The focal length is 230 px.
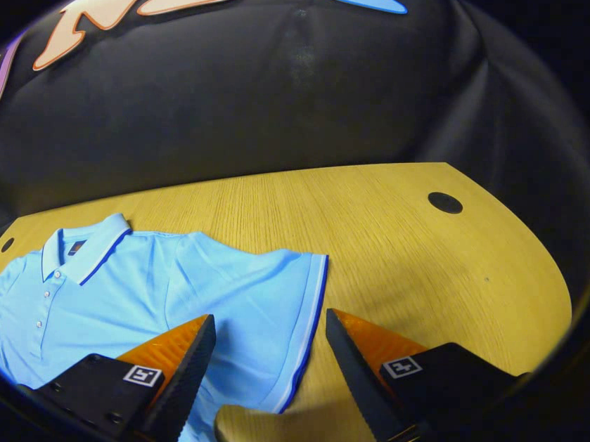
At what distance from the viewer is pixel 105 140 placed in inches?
9.20

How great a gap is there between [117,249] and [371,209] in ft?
1.059

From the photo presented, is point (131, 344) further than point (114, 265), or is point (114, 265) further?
point (114, 265)

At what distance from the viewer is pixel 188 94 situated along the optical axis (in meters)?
0.237

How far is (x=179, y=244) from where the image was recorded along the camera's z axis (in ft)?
0.706

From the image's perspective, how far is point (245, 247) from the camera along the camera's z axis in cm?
21.6

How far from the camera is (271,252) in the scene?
206 mm

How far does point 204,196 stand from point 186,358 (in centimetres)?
26.0

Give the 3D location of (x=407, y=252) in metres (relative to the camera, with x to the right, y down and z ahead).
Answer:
(0.116, 0.036, 0.208)

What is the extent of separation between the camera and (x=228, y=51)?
0.208 metres

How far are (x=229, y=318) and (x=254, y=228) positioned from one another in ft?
0.386

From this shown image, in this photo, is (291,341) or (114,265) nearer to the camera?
(291,341)

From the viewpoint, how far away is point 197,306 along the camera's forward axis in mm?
157

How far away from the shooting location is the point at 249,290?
0.173m

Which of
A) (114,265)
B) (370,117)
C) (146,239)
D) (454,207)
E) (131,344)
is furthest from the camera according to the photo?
(370,117)

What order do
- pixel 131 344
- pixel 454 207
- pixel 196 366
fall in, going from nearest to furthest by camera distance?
pixel 196 366 → pixel 131 344 → pixel 454 207

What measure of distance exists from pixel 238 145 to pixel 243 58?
153 mm

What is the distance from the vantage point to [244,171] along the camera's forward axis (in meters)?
0.352

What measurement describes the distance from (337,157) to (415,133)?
0.603ft

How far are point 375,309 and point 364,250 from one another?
0.072m

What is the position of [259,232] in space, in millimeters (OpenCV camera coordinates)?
(-37, 14, 234)

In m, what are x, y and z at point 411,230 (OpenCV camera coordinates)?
(0.135, 0.013, 0.236)

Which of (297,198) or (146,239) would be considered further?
(297,198)
